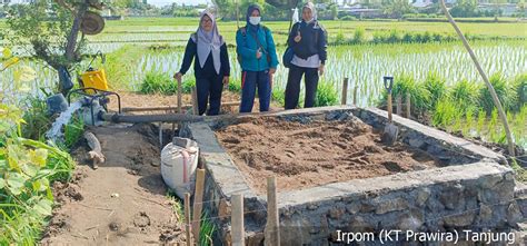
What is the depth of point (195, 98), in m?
5.426
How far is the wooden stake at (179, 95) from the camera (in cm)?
545.9
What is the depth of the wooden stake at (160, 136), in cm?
505.7
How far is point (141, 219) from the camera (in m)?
3.346
